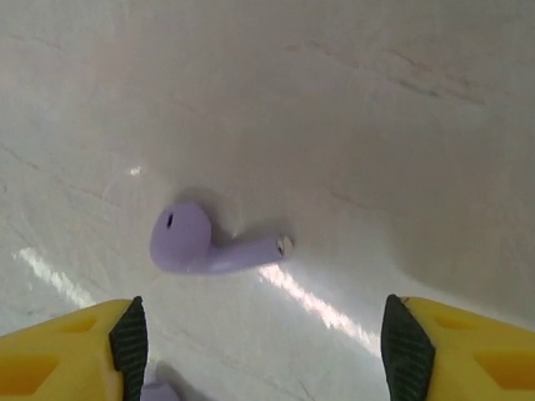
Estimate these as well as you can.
**What's the planar correction from the current tool axis to the purple earbud near (x=181, y=249)?**
1.8 centimetres to the left and 0.0 centimetres up

**Distance of the purple earbud near (x=181, y=249) from the lens?
A) 11.2 centimetres
B) 5.9 centimetres**
A

